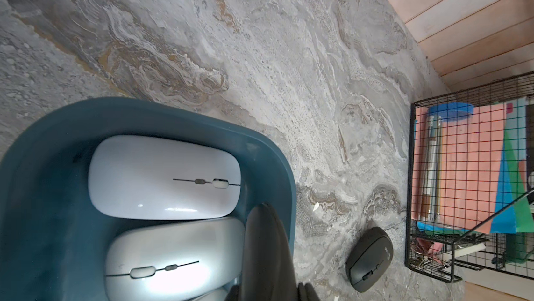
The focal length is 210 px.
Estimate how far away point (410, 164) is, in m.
0.414
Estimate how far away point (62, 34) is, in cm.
14.8
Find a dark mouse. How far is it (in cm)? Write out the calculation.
Location: (370, 256)
Endpoints: (351, 283), (387, 235)
Size in the image = √((387 − 351)² + (283 − 235)²) = 60 px
Real size ≈ 8.6 cm
Distance = focal length × real size ÷ size in the image = 210 × 8.6 ÷ 60 = 30.1 cm
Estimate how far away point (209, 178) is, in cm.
17.7
